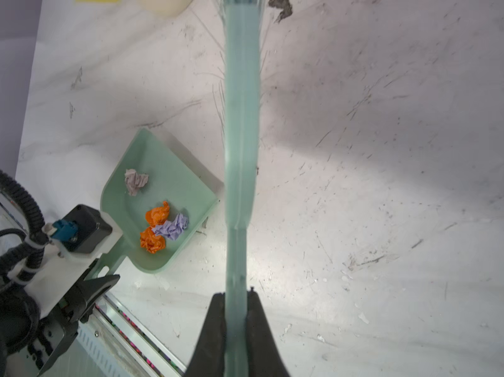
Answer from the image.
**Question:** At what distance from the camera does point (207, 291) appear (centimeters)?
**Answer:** 27.2 centimeters

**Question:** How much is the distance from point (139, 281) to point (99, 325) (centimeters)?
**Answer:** 13.4 centimeters

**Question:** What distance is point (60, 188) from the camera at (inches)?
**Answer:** 15.0 inches

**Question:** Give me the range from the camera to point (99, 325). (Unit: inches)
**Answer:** 13.8 inches

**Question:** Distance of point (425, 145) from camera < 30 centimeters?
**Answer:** Yep

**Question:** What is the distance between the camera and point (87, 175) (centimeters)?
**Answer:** 35.2 centimeters

